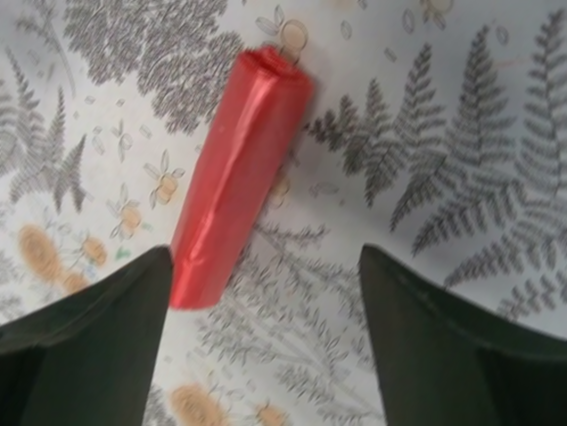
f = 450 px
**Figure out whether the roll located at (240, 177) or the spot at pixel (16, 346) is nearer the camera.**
The spot at pixel (16, 346).

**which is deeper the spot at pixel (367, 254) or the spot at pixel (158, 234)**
The spot at pixel (158, 234).

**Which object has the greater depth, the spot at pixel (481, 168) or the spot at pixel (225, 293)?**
The spot at pixel (225, 293).

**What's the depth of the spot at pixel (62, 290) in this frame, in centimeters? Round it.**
29 cm.

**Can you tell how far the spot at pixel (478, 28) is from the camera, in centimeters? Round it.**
14 cm.

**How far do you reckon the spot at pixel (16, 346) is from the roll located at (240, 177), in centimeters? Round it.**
11 cm.

